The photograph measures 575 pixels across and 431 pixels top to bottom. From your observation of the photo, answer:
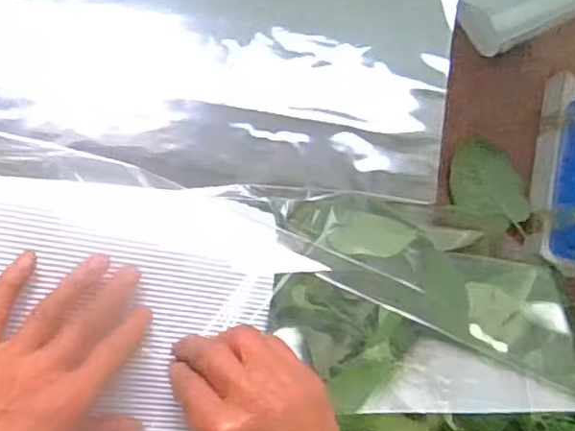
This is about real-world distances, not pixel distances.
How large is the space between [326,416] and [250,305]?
0.103m

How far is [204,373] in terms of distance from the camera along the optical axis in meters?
0.324

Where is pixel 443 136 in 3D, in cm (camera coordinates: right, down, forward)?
(14.0, -7.0, 62.5)

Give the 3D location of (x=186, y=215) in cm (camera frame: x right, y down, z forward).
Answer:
(-6.8, 0.1, 41.9)

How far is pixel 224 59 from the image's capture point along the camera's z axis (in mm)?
596

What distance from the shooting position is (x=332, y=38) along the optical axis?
2.035 ft

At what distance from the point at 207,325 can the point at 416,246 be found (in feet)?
0.480

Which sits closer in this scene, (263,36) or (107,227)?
(107,227)

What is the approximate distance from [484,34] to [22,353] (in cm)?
50.4

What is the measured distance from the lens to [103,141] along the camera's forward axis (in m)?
0.541

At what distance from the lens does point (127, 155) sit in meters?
0.543

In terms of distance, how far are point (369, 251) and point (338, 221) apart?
0.117 ft

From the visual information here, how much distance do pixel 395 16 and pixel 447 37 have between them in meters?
0.052

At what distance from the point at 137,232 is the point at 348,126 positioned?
0.880 ft

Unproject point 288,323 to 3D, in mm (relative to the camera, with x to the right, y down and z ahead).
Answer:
(-1, 71, 416)

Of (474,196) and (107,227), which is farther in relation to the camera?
(474,196)

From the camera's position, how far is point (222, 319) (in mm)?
396

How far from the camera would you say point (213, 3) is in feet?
1.976

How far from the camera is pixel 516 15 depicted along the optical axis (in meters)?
0.621

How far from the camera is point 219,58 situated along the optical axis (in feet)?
1.953
